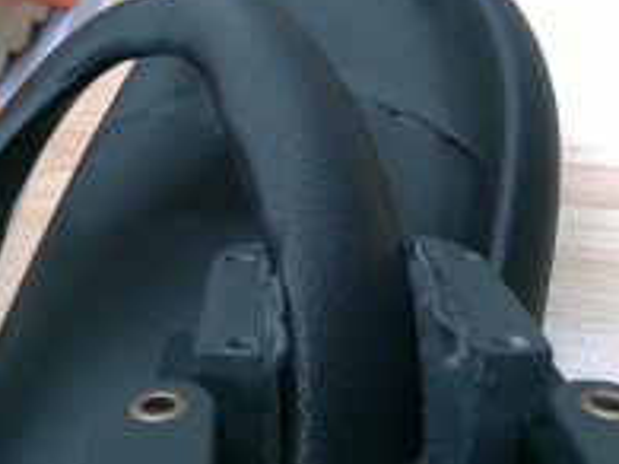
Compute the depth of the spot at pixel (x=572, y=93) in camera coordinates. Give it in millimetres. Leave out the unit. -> 206
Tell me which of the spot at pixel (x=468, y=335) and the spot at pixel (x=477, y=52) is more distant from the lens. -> spot at pixel (x=477, y=52)
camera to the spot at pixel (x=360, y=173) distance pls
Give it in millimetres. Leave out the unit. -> 96
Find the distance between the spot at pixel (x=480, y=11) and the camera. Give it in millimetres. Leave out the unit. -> 167
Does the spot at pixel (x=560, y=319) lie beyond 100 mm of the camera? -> Yes.
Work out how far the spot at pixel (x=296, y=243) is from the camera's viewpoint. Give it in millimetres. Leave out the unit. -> 90
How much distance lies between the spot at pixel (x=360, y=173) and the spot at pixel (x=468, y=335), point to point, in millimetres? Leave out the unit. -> 30
